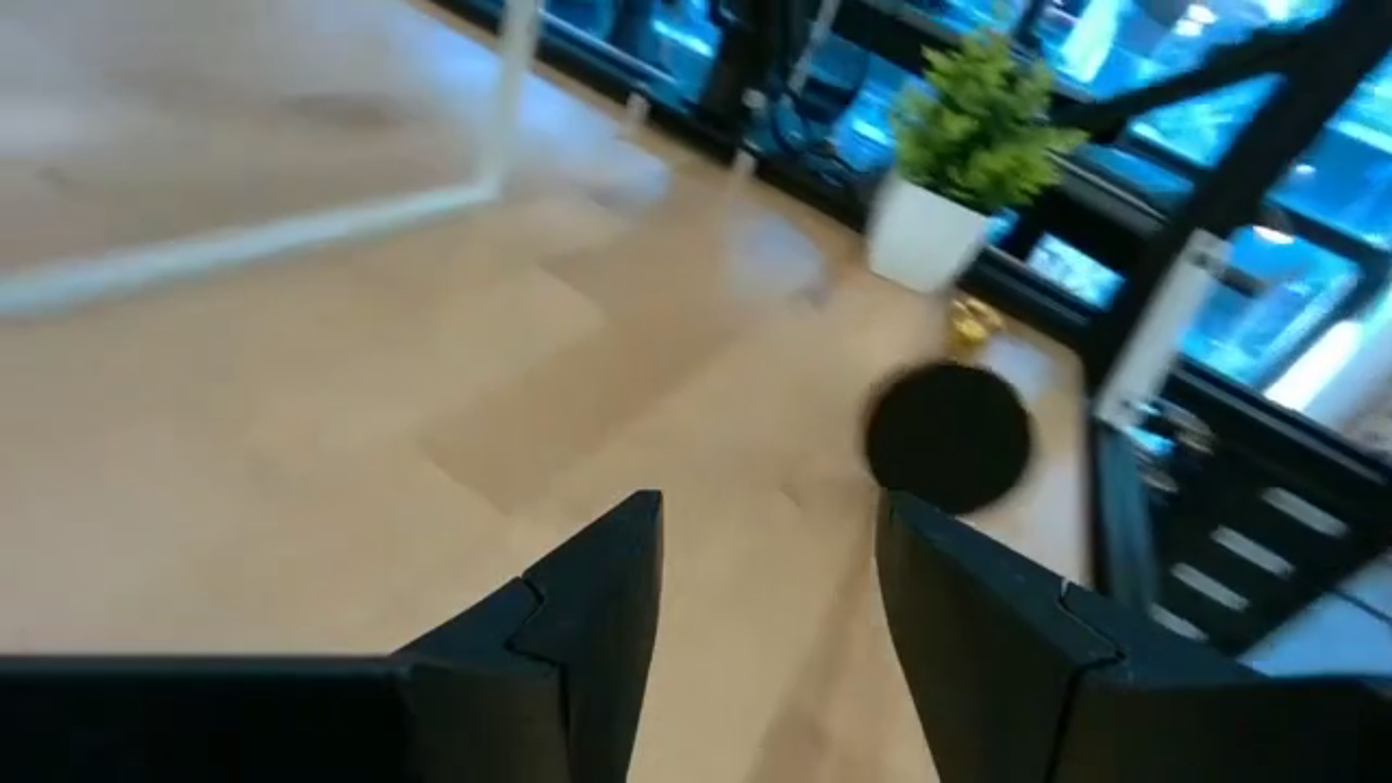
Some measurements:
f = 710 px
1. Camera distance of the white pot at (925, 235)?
Roughly 18.9 in from the viewpoint.
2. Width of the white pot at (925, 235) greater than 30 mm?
yes
